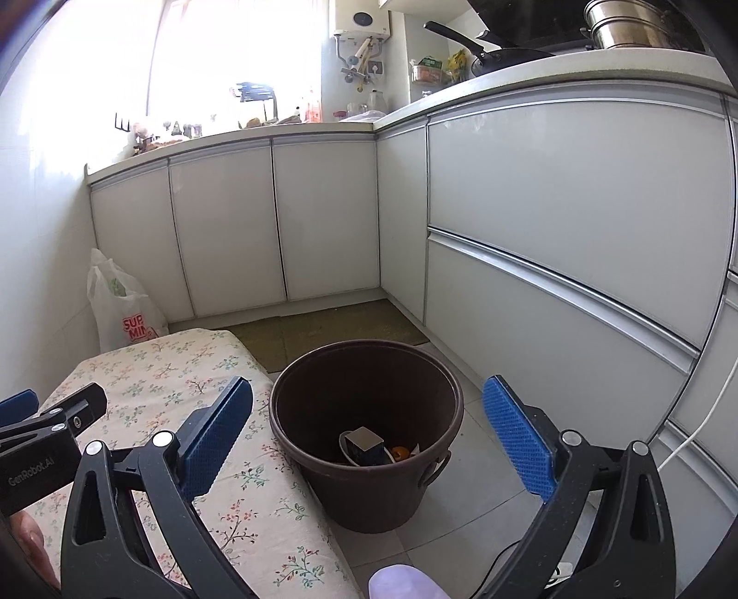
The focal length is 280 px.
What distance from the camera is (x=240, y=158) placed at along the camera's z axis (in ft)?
2.809

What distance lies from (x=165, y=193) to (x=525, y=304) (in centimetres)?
116.0

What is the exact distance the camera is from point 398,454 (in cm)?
46.6

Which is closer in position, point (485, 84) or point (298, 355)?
point (485, 84)

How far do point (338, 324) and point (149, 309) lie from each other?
75.4 centimetres

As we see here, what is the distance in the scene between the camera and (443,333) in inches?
31.68

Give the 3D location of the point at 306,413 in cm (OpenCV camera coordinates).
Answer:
(-10.5, 18.7, 43.8)

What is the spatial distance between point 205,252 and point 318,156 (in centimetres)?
55.7

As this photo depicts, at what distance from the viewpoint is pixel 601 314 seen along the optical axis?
1.046 feet

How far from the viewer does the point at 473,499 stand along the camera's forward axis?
0.436 meters

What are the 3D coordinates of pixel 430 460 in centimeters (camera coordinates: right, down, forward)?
(6.5, 17.2, 26.5)

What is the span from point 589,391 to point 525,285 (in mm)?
231

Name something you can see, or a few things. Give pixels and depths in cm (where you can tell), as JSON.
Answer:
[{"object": "orange scrap", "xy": [399, 453], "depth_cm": 46.9}, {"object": "grey tiled floor", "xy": [480, 516], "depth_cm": 39.8}, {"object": "white cable", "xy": [692, 437]}]

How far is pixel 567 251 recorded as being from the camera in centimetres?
36.9

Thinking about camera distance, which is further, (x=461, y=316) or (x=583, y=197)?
(x=461, y=316)

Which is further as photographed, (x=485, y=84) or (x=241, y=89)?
(x=241, y=89)

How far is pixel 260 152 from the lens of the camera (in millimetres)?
874

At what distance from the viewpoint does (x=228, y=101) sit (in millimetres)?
1169
